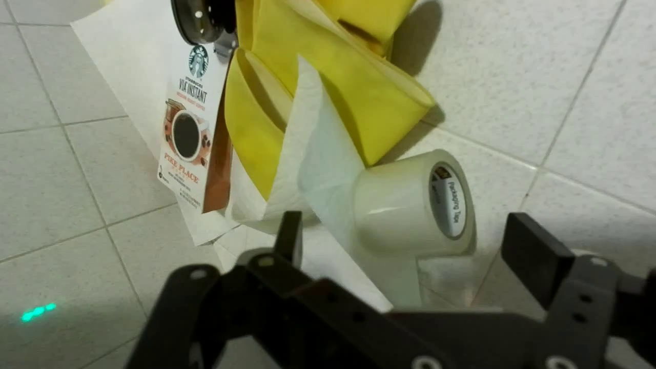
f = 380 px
- Tell me the distance from the viewpoint to the pale-tiled counter at (504,71). (Unit: millimetres)
- About 196 millimetres.
- Tell me the distance from the viewpoint to the creased white paper at (328,153). (Unit: millimetres)
- About 205 millimetres.
- Tell me the distance from the viewpoint to the surface at (627,99). (Unit: millimetres)
- About 168 millimetres.
- Tell me the distance from the viewpoint to the surface at (177,318). (Unit: millimetres)
- About 90 millimetres.
